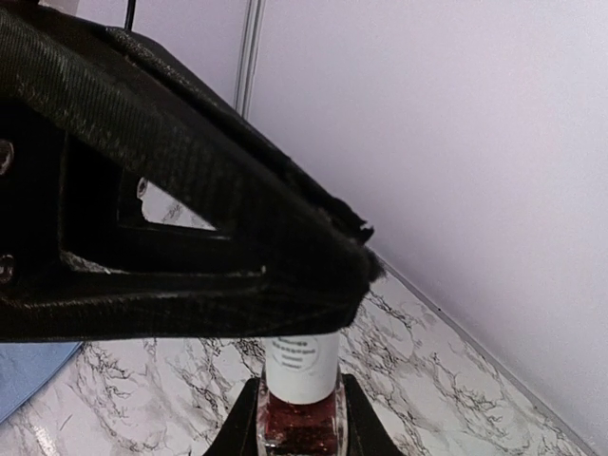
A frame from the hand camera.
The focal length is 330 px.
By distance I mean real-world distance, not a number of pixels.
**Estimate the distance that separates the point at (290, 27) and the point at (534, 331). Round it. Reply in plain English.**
~30 inches

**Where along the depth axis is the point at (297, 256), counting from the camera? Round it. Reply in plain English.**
It's roughly 2 inches from the lens.

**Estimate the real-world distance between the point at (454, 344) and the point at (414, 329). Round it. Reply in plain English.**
Roughly 3 inches.

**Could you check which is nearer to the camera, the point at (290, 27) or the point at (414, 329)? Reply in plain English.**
That's the point at (414, 329).

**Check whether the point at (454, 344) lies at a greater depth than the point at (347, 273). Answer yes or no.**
Yes

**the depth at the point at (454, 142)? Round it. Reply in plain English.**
It's roughly 18 inches from the lens.

